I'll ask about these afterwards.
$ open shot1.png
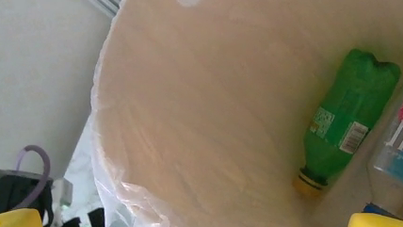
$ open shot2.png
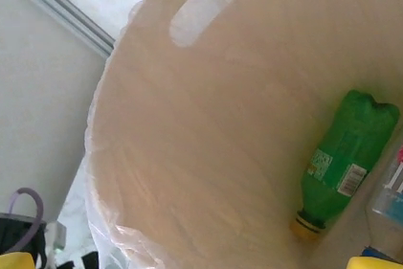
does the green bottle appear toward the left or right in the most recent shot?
right
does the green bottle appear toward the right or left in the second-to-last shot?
right
